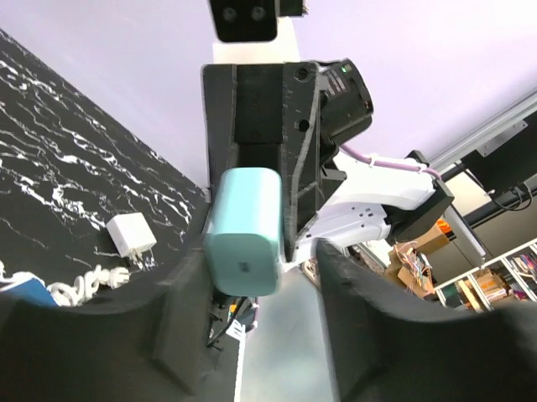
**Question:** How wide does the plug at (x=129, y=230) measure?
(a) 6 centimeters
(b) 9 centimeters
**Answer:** (a) 6 centimeters

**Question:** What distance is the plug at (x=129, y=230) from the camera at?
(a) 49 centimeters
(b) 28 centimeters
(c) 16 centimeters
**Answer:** (a) 49 centimeters

